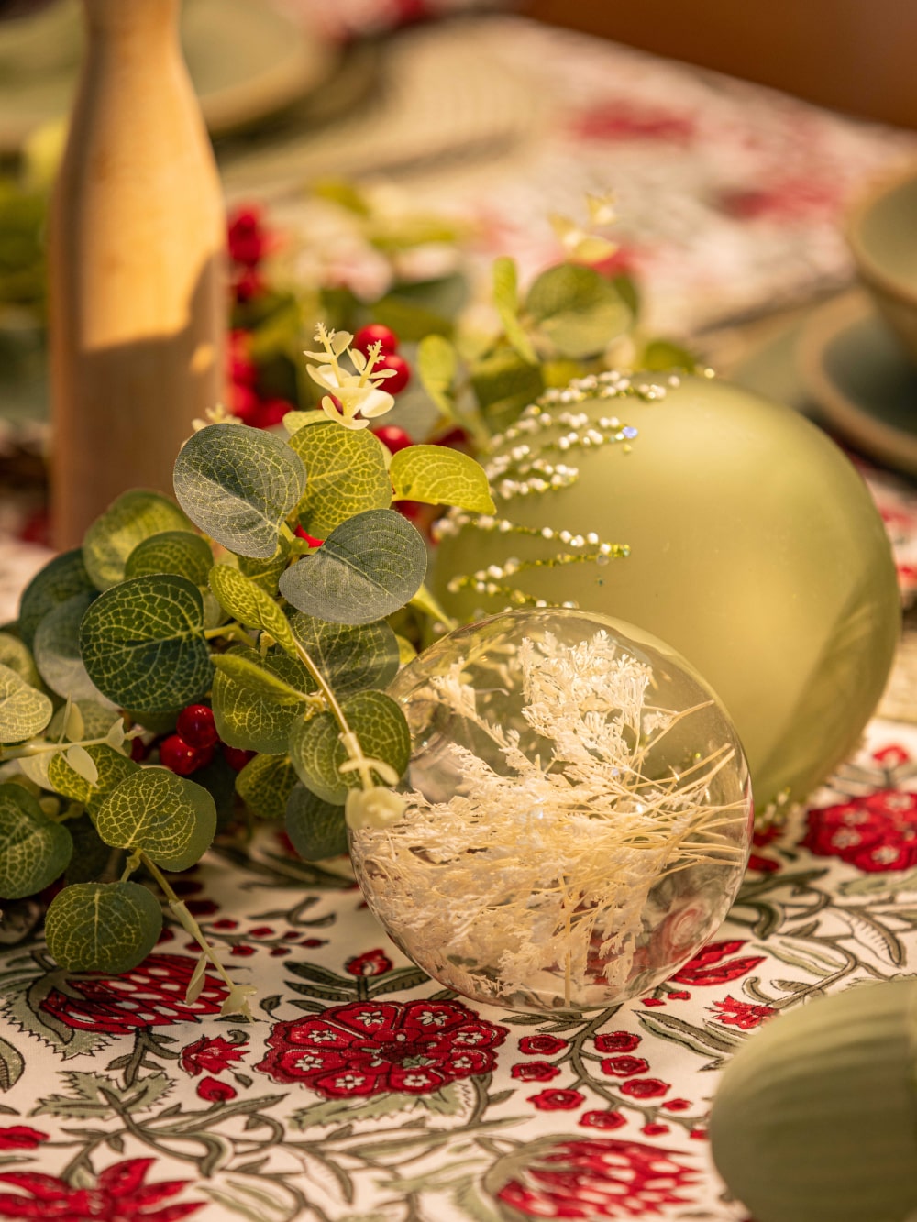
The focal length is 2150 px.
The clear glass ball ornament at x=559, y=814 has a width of 82 mm.
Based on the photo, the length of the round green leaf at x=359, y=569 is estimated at 30 mm.
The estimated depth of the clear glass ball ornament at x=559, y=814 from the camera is 430 mm.
